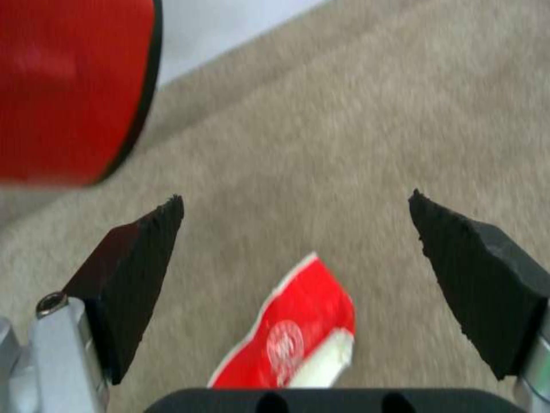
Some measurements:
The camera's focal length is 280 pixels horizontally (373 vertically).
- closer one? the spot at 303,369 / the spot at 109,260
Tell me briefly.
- The spot at 109,260 sits closer.
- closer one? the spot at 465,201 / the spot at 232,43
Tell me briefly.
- The spot at 465,201 sits closer.
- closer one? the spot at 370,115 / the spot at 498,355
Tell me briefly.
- The spot at 498,355 sits closer.
